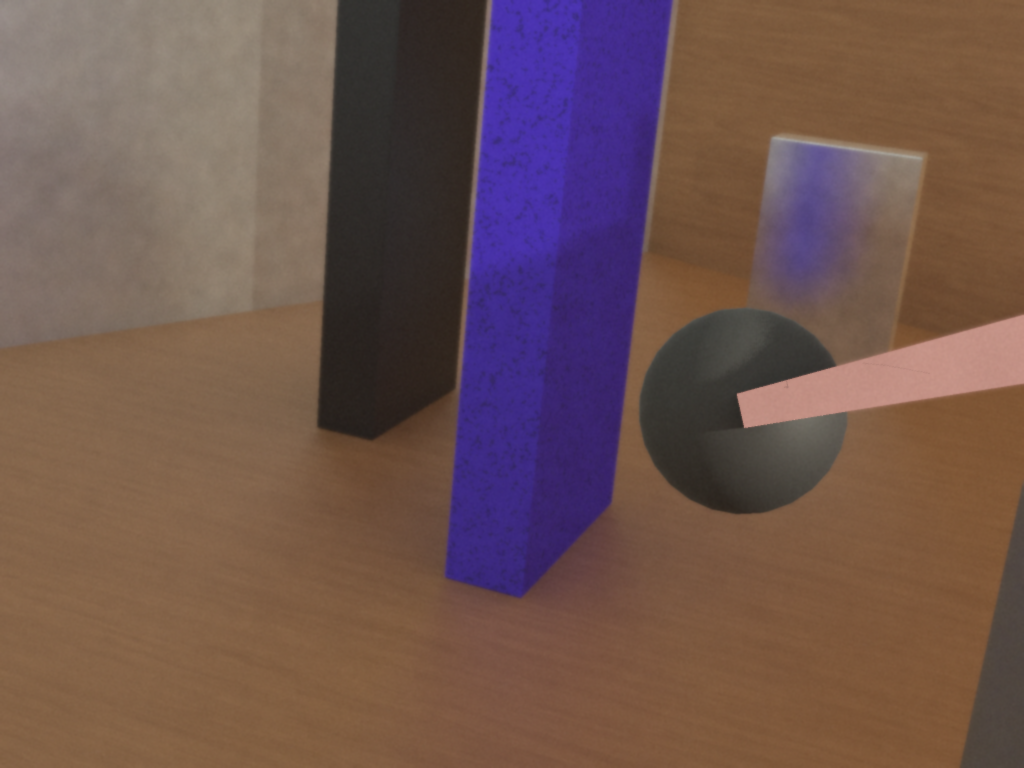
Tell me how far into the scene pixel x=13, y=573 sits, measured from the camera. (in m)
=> Approx. 2.25 meters.
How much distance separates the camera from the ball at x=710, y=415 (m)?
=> Approx. 0.29 meters.
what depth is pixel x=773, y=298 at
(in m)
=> Approx. 3.61 meters.
